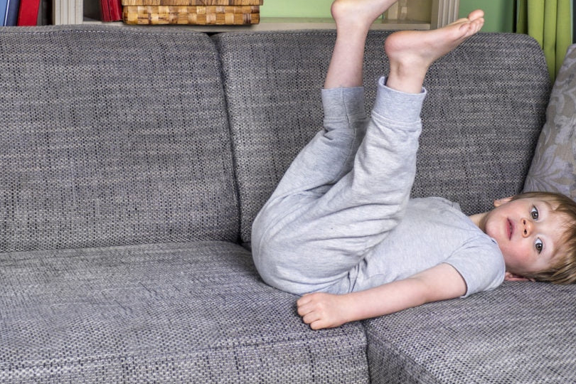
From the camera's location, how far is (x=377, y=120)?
123cm

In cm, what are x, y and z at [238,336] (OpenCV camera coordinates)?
(-7, 19, 117)

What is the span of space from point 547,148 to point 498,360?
0.78 m

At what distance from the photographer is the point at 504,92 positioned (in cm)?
185

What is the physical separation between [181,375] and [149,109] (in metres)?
0.64

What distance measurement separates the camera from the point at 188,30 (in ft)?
5.74

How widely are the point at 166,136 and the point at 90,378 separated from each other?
0.63m

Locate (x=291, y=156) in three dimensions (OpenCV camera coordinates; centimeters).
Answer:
(1, -7, 167)

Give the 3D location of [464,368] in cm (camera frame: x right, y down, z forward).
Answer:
(21, 21, 106)

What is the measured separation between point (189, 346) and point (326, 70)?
2.54 feet

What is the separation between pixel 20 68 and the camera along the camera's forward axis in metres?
1.54

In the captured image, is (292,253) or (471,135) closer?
(292,253)

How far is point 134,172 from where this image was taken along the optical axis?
62.0 inches

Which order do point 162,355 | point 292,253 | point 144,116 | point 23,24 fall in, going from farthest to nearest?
point 23,24
point 144,116
point 292,253
point 162,355

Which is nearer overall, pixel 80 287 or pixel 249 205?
pixel 80 287

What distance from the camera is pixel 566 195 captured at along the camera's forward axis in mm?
1689

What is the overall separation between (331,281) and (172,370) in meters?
0.33

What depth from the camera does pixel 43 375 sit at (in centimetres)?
106

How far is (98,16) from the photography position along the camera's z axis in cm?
207

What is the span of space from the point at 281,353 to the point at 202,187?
0.52 m

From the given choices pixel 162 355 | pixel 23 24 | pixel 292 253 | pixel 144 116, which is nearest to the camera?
pixel 162 355

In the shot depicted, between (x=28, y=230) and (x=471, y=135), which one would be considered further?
(x=471, y=135)

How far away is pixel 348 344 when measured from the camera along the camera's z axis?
1.21m
